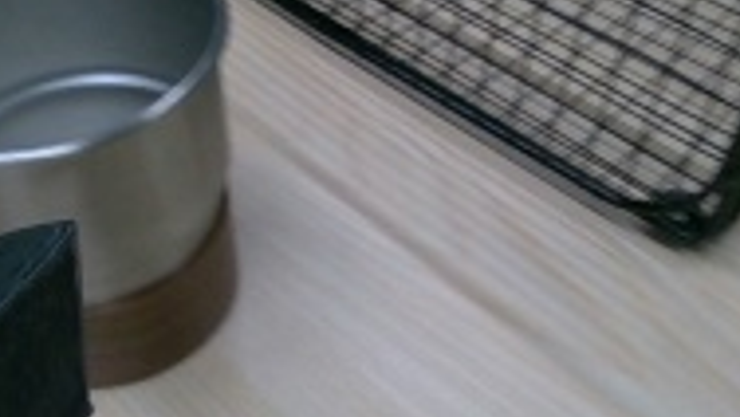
The estimated depth of the spot at pixel (584, 312) from the camera is 23.4 centimeters.
The estimated depth of the spot at pixel (556, 190) from the camera is 26.5 centimeters.
The estimated depth of the spot at pixel (72, 289) from the camera is 8.9 centimeters.
The estimated depth of the spot at pixel (375, 45) from the camera is 29.9 centimeters.
The estimated depth of the spot at pixel (265, 312) from the camera is 23.1 centimeters.
The estimated depth of the spot at pixel (249, 68) from the camera is 30.0 centimeters.
The distance from the camera to the spot at pixel (497, 269) is 24.3 centimeters.
